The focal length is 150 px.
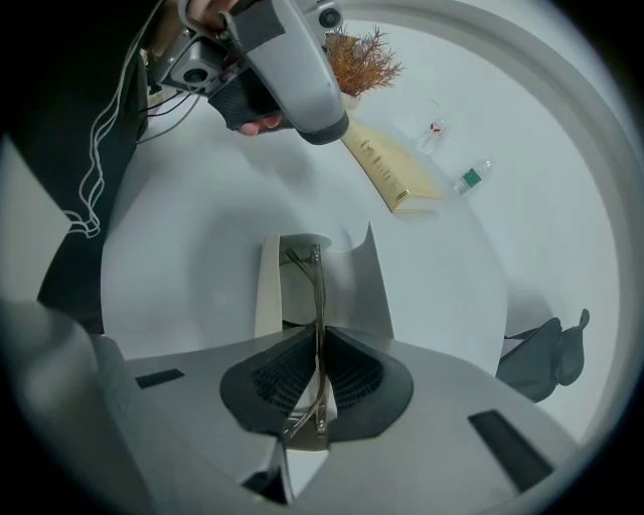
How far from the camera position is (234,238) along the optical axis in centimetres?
13.2

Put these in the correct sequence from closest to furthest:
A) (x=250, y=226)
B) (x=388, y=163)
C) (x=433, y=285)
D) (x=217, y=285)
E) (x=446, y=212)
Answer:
(x=217, y=285)
(x=250, y=226)
(x=433, y=285)
(x=388, y=163)
(x=446, y=212)

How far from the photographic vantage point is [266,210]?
0.157 m

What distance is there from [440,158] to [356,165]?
25.18 inches

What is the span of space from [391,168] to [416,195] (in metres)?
0.059

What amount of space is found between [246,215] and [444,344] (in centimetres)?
30.4

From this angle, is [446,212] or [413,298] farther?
[446,212]

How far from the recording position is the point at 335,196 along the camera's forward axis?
20.3 cm

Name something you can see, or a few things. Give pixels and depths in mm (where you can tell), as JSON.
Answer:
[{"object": "thin-framed glasses", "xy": [317, 293]}, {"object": "case", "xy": [352, 287], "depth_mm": 149}]

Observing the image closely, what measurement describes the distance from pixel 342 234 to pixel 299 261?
0.201 ft

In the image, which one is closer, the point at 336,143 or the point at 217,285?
the point at 217,285

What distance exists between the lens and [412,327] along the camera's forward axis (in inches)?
6.22

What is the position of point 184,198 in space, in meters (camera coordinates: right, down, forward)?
(-0.151, -0.062, 0.128)

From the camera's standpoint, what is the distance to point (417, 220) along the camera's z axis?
0.829 feet

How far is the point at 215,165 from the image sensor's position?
0.523ft

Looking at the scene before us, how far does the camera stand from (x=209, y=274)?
0.368ft

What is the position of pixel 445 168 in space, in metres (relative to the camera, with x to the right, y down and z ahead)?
(0.582, -0.408, 0.545)

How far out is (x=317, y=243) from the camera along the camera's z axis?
0.526 ft
